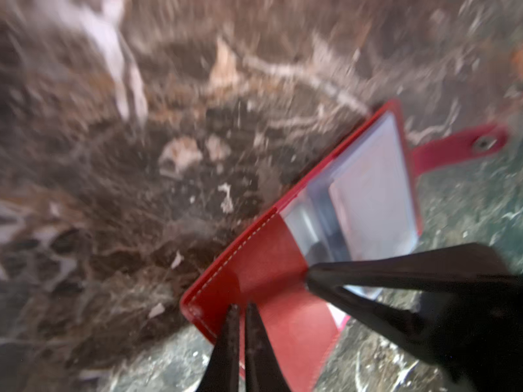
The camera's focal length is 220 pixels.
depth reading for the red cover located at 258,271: 10.7 centimeters
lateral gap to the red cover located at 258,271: right 0.8 centimeters
